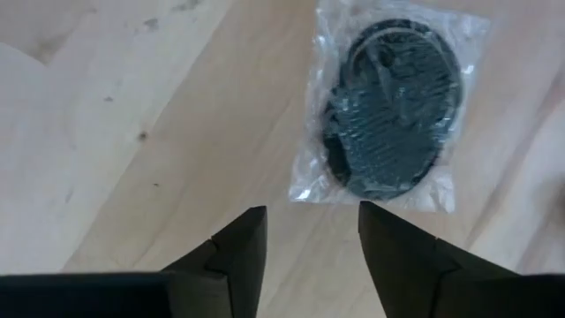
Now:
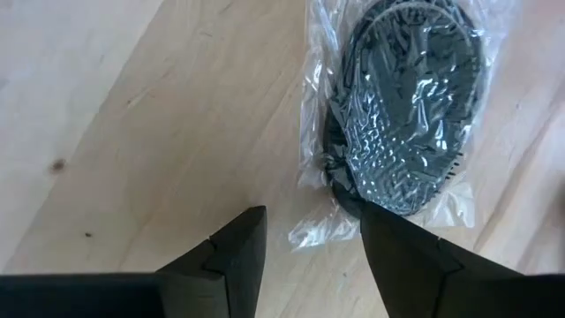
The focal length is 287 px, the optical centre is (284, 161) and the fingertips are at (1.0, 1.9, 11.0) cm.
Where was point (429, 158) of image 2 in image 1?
[411, 147]
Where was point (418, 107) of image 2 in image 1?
[400, 105]
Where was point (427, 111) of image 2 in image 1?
[408, 110]
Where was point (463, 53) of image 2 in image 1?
[440, 67]
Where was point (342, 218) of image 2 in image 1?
[341, 189]
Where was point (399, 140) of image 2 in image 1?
[385, 129]
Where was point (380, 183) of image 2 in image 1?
[367, 160]
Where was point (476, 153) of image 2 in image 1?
[458, 152]
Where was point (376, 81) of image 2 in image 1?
[366, 84]
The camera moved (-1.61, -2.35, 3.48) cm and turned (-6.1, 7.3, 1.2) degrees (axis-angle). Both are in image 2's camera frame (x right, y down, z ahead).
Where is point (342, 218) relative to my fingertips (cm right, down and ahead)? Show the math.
Match in image 1: (341, 189)
Lens distortion: small
With the camera's turn undone = (341, 189) rotated by (6.1, -7.3, -1.2) degrees = (304, 157)
Disparity in y = 157 - 218 = -61 px
Pixels from centre = 157 - 161 = -4 px
Depth = (focal length · move down - pixels from centre · move ahead) / disparity = (287 · (-2.35) - (-4) · 3.48) / (-61) = (-674.45 - (-13.92)) / (-61) = -660.53 / (-61) = 10.8 cm
Right of the camera = (x - centre x) · depth / focal length = (342 - 284) · 10.8 / 287 = 2.2 cm
Down from the camera = (y - centre y) · depth / focal length = (218 - 161) · 10.8 / 287 = 2.1 cm
Offset = (right, down, depth) - fingertips = (2.2, 2.1, 10.8) - (1.0, 1.9, 11.0) = (1.2, 0.2, -0.2) cm
Between the fingers? yes
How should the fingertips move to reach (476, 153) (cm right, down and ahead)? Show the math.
Match in image 1: (458, 152)
Lens distortion: small
With the camera's turn undone = (458, 152) rotated by (6.1, -7.3, -1.2) degrees = (412, 120)
Disparity in x = 412 - 476 = -64 px
Pixels from centre = 412 - 284 = 128 px
Depth = (focal length · move right - pixels from centre · move ahead) / disparity = (287 · (-1.61) - 128 · 3.48) / (-64) = (-462.07 - 445.44) / (-64) = -907.51 / (-64) = 14.2 cm
Right of the camera = (x - centre x) · depth / focal length = (476 - 284) · 14.2 / 287 = 9.5 cm
Down from the camera = (y - centre y) · depth / focal length = (153 - 161) · 14.2 / 287 = -0.4 cm
Offset = (right, down, depth) - fingertips = (9.5, -0.4, 14.2) - (1.0, 1.9, 11.0) = (8.5, -2.3, 3.2) cm
Between the fingers? no
